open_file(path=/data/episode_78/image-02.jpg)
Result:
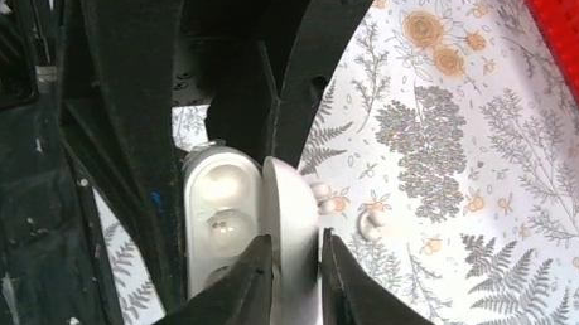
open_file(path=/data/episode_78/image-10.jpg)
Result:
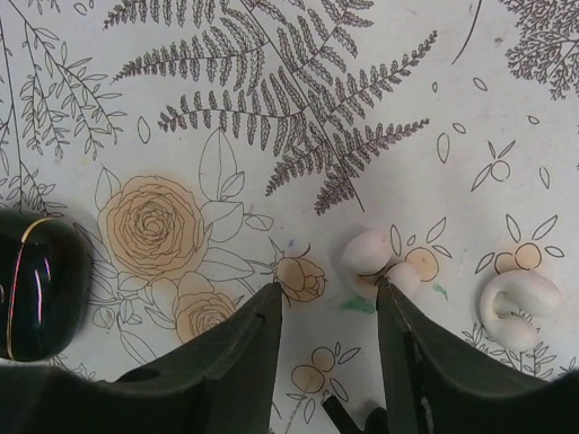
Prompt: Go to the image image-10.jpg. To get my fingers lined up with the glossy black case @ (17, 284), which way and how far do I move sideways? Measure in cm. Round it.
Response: My estimate is 10 cm left.

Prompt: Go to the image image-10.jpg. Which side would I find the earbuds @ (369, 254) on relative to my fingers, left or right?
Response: Right, that's it.

